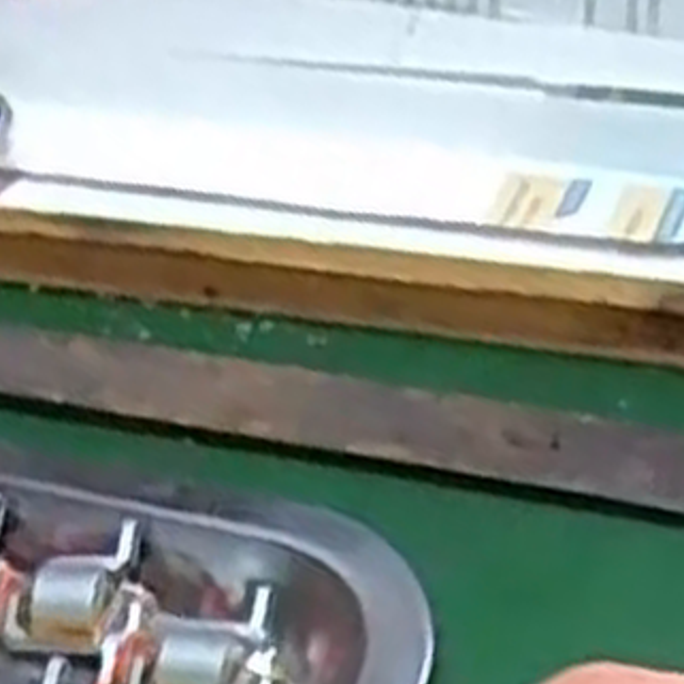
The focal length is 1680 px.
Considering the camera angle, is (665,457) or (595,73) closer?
(665,457)

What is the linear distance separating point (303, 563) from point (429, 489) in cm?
4.4

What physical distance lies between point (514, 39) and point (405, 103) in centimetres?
8.6

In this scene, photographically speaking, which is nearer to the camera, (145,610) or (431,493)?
(145,610)

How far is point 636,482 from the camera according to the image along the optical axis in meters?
0.358

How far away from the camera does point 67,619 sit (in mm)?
336

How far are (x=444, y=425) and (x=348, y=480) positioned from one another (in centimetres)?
2.5

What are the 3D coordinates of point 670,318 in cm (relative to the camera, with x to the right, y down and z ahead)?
(7.5, -0.5, 38.6)

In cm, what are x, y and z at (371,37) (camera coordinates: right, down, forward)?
(1.0, -10.1, 55.6)

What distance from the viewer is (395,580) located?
324 millimetres

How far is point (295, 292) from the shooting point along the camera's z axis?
0.417m

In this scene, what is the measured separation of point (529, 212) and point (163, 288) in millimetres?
102

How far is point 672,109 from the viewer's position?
0.441 m

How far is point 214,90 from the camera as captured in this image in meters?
0.498

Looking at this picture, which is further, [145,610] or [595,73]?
[595,73]

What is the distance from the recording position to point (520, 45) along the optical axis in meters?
0.539

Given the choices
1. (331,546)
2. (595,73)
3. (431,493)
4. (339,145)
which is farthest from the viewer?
(595,73)

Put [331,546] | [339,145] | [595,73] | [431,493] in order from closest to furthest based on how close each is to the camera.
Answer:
[331,546] → [431,493] → [339,145] → [595,73]

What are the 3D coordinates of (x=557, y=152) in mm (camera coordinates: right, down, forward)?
(58, -51, 454)

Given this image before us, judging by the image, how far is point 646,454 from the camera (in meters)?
0.362

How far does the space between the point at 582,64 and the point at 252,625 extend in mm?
270

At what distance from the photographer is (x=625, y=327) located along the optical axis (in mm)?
391

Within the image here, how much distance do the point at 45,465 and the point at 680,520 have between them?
0.134m
